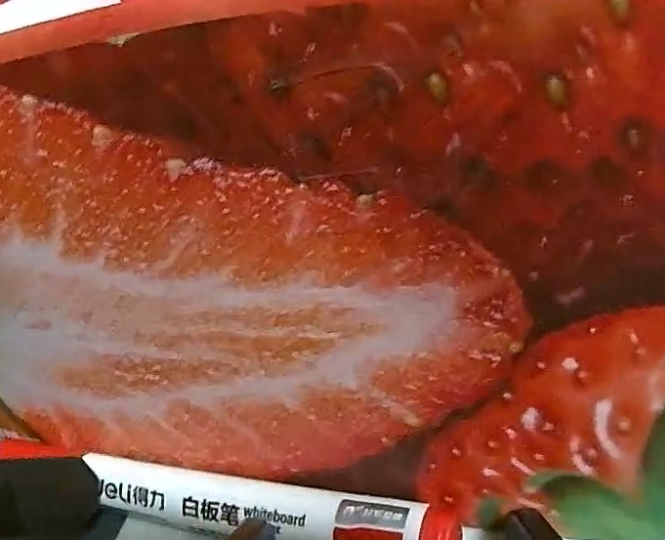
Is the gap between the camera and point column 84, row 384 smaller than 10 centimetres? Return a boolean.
false
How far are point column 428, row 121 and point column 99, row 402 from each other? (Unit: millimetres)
120 millimetres
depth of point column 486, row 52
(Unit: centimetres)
10.2 centimetres
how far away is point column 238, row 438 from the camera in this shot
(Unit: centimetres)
17.3 centimetres
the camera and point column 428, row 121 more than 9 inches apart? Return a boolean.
false
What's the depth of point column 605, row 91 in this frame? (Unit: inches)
3.9 inches
